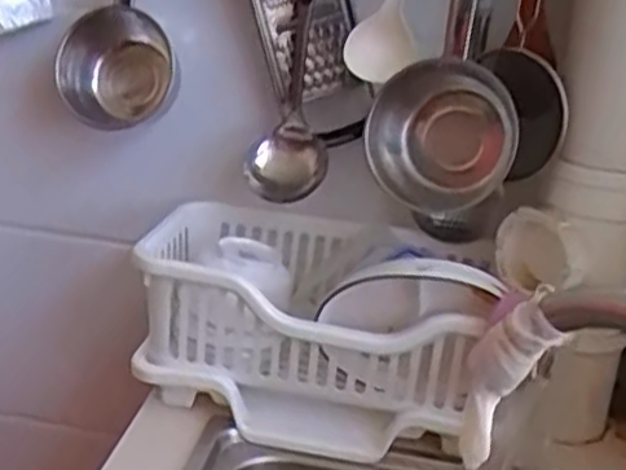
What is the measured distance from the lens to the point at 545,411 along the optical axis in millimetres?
932

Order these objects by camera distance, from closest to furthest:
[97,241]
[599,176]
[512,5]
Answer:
1. [599,176]
2. [512,5]
3. [97,241]

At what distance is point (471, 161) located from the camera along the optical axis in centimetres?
94.3

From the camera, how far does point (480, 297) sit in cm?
78.7

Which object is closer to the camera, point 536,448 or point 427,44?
point 536,448

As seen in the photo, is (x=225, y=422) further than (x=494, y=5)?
No

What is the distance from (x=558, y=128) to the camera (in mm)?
925

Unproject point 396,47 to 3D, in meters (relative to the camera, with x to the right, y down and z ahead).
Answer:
(0.089, -0.201, 0.906)

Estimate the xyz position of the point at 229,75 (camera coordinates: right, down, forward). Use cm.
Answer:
(-10.2, -19.5, 102.8)

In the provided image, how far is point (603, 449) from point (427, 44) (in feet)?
1.642

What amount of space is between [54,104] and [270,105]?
27.4 cm

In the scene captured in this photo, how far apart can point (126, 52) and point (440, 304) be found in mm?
530

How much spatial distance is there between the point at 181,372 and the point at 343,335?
0.196m

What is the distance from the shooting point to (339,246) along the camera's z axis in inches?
40.99

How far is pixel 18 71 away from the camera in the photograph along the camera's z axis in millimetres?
1086

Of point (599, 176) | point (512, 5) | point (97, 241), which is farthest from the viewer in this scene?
point (97, 241)

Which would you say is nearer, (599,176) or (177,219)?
(599,176)

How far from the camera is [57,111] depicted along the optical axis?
1.056 metres

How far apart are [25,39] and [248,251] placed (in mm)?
404

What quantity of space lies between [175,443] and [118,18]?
0.497m

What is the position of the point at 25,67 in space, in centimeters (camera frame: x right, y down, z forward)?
(-37.2, -21.6, 107.4)

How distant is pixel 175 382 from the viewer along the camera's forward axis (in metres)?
0.915

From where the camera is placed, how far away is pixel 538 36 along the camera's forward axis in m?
0.916
